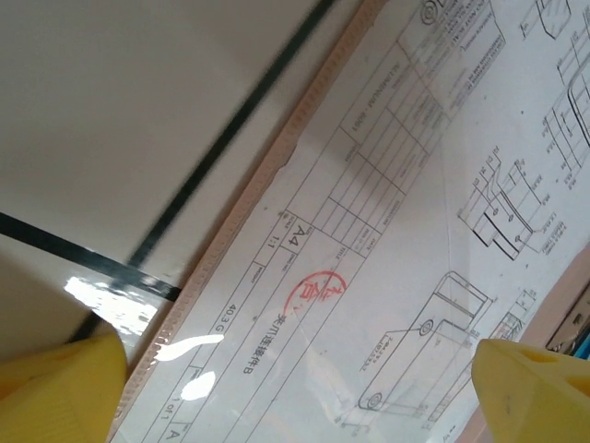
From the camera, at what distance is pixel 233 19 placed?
76 mm

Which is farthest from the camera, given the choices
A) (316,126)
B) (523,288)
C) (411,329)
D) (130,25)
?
(523,288)

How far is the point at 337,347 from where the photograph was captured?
0.447ft

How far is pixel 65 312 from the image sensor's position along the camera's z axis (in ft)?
0.269

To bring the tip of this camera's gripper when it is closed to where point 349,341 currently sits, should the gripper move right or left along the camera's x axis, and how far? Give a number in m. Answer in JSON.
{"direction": "right", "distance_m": 0.020}

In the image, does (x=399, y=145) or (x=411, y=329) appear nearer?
(x=399, y=145)

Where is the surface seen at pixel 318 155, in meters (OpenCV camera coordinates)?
(0.007, -0.019, 0.100)

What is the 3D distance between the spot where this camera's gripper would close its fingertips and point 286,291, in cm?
2.4

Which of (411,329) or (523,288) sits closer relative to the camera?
(411,329)

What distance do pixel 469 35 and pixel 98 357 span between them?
0.443 feet

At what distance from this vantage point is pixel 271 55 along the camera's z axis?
8.3 centimetres

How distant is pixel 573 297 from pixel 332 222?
9.04 inches

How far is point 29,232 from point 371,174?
0.088 m

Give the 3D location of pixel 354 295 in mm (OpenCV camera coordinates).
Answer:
(22, 26, 130)

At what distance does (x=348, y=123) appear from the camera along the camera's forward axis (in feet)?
0.331

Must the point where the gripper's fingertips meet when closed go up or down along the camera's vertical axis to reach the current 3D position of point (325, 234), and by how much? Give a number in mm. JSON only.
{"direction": "up", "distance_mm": 31}

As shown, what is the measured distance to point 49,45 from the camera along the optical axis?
0.208ft

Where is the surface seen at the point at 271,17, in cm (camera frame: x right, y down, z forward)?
(-0.5, -4.5, 8.0)

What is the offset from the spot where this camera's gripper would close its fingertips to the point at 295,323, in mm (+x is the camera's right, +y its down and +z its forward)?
(-1, -1, 27)

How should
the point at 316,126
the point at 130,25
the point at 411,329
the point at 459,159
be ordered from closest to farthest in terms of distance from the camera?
the point at 130,25 < the point at 316,126 < the point at 459,159 < the point at 411,329

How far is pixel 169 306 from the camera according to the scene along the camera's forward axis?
0.310 feet

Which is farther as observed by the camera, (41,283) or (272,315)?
(272,315)

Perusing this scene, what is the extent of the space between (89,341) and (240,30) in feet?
0.259

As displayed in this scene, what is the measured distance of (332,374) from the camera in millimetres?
141

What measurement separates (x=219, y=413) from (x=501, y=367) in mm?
85

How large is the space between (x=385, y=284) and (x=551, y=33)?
10.8 cm

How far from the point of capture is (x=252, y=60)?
0.267 ft
